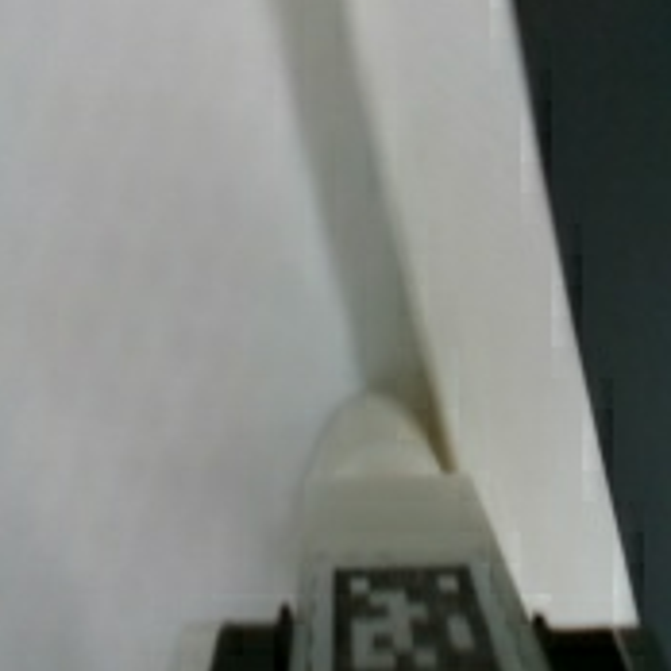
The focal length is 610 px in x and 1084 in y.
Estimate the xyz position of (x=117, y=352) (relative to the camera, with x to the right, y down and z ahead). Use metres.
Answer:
(-0.049, 0.002, 0.140)

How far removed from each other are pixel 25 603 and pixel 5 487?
16mm

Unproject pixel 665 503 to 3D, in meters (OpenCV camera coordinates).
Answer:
(0.083, 0.024, 0.148)

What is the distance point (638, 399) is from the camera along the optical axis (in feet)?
0.479

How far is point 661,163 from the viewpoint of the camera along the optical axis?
0.462ft

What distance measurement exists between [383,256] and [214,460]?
0.154 ft

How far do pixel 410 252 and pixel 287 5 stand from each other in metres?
0.044

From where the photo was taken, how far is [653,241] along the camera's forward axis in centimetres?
14.2

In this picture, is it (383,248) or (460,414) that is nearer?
(460,414)

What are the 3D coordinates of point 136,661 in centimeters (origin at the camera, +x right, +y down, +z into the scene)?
(-4.6, 4.3, 14.6)

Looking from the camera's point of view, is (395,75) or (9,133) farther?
(9,133)

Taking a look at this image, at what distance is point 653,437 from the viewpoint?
0.482 feet

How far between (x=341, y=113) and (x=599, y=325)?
0.069 m

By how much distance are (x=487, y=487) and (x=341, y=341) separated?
0.039m

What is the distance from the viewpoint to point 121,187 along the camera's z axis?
0.448 ft

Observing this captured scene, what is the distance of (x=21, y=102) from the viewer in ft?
0.442

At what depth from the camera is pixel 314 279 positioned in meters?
0.138

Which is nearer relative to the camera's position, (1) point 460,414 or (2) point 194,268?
(1) point 460,414

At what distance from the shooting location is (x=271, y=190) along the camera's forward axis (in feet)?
0.448

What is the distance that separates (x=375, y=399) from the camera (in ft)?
0.461

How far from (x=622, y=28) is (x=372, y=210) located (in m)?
0.063
